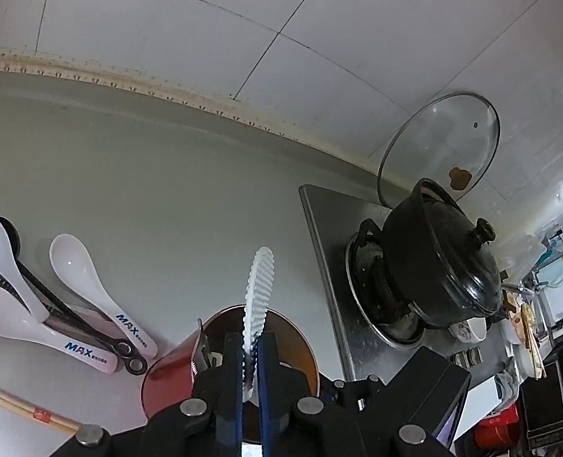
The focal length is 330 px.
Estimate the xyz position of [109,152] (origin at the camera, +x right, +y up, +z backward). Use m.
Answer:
(-0.203, 0.095, -0.352)

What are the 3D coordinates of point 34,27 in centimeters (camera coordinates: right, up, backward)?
(-28.4, 25.5, -26.0)

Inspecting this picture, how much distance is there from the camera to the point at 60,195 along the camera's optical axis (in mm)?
288

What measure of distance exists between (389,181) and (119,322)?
582 mm

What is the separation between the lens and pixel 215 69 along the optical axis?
400mm

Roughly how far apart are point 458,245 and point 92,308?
15.95 inches

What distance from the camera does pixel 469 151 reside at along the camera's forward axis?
61.9 centimetres

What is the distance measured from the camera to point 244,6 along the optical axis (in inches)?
12.96

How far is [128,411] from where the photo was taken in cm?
22.3

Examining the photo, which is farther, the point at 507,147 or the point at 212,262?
the point at 507,147

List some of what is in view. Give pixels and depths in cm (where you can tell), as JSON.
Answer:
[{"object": "black pot", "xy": [440, 259], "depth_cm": 34.4}, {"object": "glass lid", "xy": [440, 146]}, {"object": "counter", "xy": [139, 189], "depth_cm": 35.1}, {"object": "cup", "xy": [171, 367]}, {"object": "paddle", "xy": [258, 292]}]

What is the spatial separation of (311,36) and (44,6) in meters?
0.336

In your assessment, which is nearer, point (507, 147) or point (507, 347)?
point (507, 147)

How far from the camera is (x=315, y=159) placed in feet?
1.856

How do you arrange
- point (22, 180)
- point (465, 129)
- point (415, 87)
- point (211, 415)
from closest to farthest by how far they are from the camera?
1. point (211, 415)
2. point (22, 180)
3. point (415, 87)
4. point (465, 129)

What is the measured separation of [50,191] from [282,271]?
28.8 cm

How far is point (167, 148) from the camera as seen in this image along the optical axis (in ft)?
1.342

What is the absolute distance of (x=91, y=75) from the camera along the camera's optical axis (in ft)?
1.108
